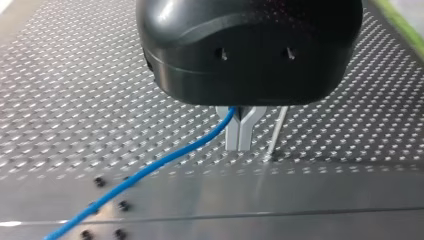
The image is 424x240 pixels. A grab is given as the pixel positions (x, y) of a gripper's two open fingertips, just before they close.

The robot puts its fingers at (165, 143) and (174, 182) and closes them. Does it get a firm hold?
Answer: Yes

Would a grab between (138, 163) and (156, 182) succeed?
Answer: Yes

